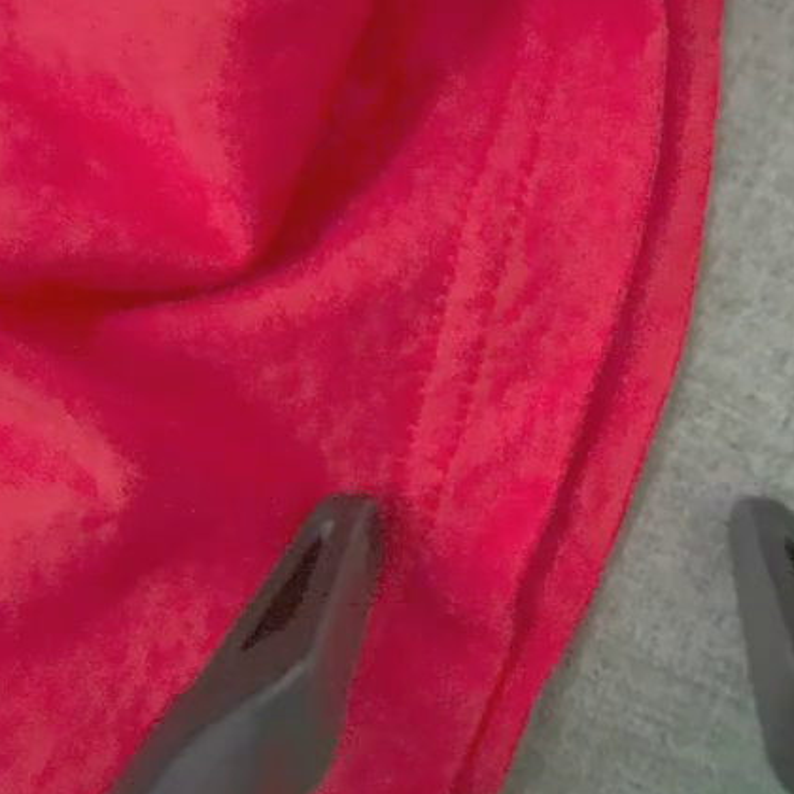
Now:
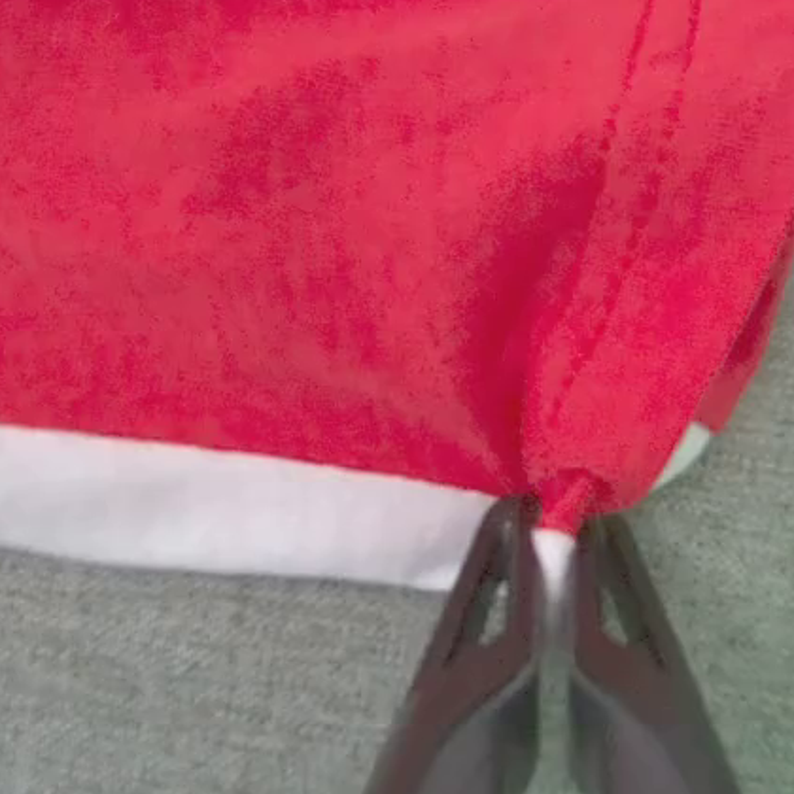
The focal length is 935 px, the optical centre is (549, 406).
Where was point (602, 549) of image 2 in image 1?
on the gripper
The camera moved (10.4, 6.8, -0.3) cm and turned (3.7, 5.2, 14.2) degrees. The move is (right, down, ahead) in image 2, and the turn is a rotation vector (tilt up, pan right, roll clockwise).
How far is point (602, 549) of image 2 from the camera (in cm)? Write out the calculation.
In image 1: it moves with the camera, so can't triangulate
Depth: about 9.0 cm
